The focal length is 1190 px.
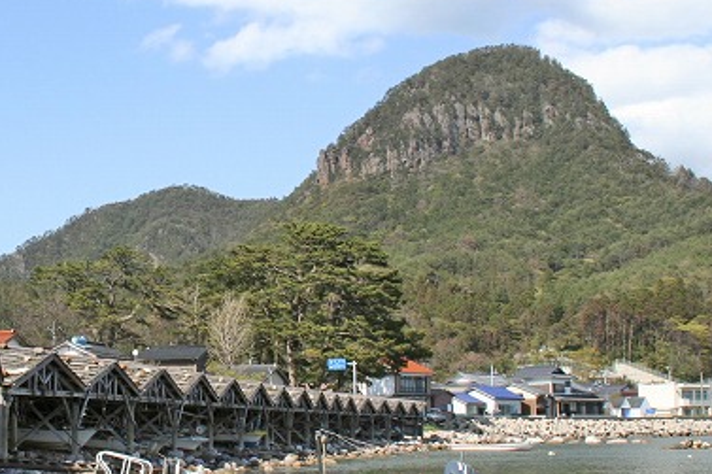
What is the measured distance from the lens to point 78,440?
36.0 meters

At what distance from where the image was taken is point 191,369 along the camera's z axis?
160 ft

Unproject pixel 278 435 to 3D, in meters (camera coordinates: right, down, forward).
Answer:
(-4.04, 10.29, 61.70)

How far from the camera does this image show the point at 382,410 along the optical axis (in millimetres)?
78934

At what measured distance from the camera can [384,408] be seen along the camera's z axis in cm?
7952

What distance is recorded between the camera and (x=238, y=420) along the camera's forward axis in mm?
53286

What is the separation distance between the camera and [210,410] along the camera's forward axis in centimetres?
5039

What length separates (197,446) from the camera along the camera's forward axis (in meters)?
50.6

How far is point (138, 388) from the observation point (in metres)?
40.3

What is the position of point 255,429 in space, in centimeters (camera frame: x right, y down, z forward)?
(-496, 952, 5865)

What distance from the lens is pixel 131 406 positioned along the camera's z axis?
3975 cm

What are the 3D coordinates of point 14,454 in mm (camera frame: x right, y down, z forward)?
(-9913, 6336, 33726)
